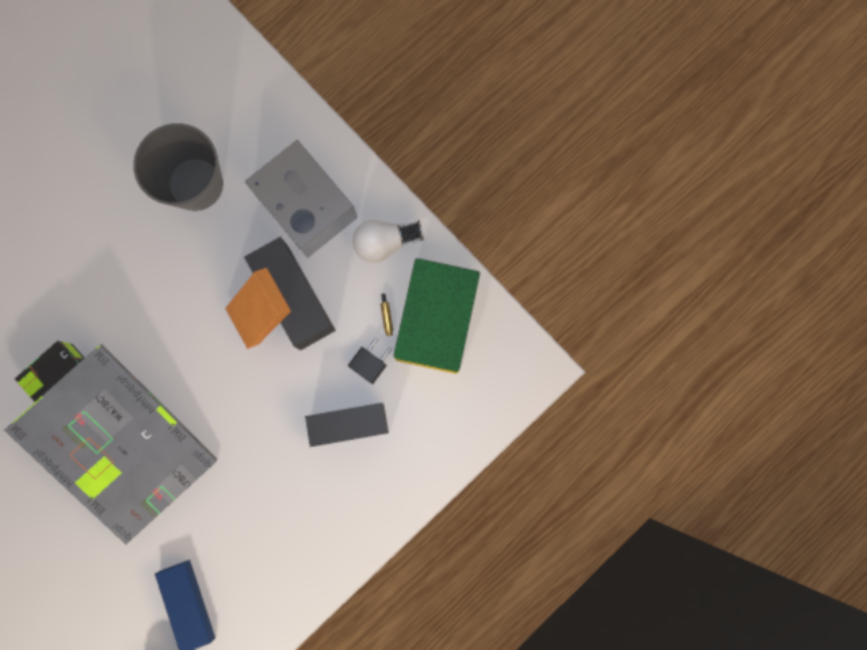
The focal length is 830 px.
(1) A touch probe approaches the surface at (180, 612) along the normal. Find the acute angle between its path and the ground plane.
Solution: 90°
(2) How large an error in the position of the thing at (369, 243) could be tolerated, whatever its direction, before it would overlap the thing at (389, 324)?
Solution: 36 millimeters
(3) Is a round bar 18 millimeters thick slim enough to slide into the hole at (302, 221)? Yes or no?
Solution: yes
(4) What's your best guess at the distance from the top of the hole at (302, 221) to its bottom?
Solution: 45 millimeters
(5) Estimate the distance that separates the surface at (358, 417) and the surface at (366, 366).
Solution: 64 millimeters
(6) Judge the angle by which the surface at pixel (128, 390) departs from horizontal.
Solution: 16°
